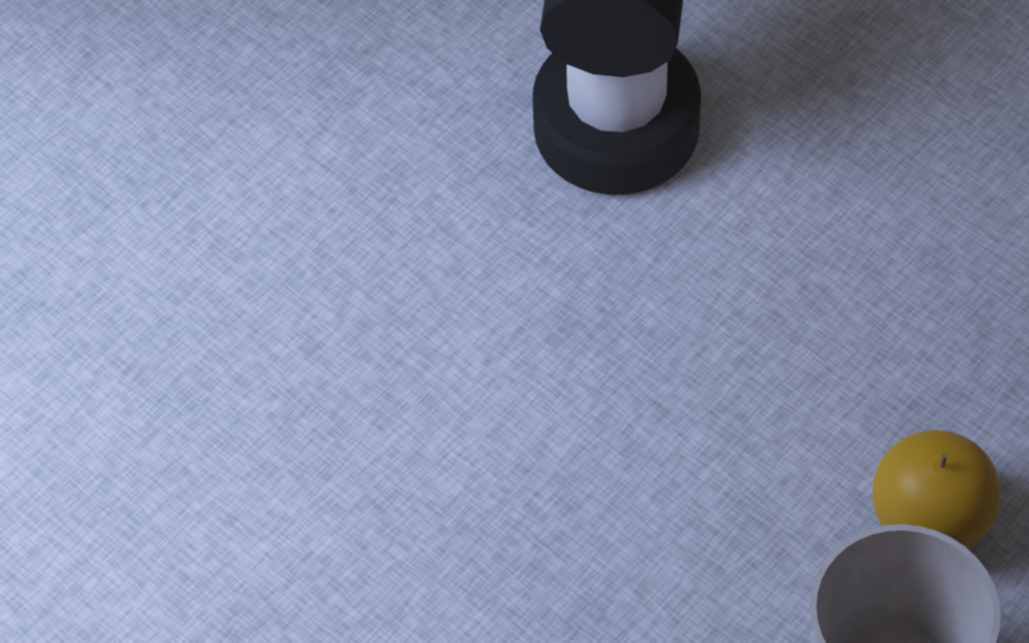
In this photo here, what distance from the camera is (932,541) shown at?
4.074 ft

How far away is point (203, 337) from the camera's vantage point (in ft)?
4.570

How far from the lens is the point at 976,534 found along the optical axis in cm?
128.7

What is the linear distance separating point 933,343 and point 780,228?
10.1 centimetres

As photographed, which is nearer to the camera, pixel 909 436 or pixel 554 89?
pixel 909 436

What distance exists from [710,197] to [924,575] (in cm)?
25.9

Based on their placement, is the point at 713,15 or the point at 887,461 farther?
the point at 713,15

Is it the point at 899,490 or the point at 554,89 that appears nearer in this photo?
the point at 899,490

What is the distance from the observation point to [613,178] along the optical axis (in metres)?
1.411

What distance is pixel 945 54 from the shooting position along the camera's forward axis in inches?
57.80

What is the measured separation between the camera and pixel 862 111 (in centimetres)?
145.1

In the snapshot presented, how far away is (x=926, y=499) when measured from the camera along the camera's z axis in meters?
1.277

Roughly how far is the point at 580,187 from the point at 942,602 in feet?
0.991

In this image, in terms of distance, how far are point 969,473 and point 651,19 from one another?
26.0 centimetres

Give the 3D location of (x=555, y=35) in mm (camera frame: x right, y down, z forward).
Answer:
(19, -137, 1325)

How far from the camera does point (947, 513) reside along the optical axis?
1.276m

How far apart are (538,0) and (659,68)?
139mm

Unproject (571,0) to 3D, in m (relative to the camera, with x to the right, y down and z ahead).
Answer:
(0.027, -0.151, 1.299)

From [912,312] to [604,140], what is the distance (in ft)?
0.584

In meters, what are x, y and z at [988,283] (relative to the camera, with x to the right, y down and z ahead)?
(0.240, -0.019, 1.395)

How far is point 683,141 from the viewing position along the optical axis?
1410mm
